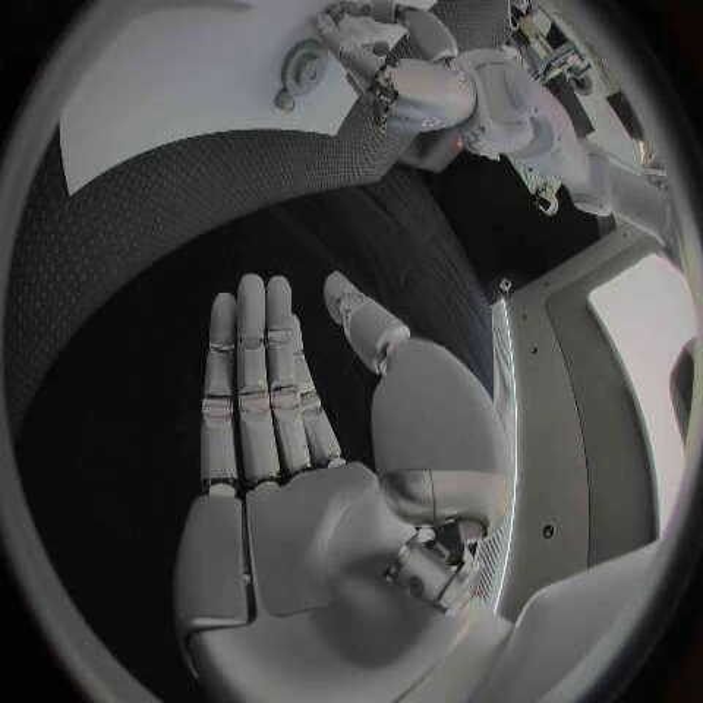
Is it the case that point (271, 155) is closer to the camera than point (369, 154)? Answer: Yes.
Depth reading at point (185, 223)? Answer: 19.3 centimeters.
Depth of point (352, 157) from the viewer? Answer: 42.3 centimeters.
Estimate the distance between the camera and point (333, 139). Answer: 31.1 centimeters.
Please compare point (377, 148) and point (293, 177) and say which is nearer to the camera. Answer: Point (293, 177).
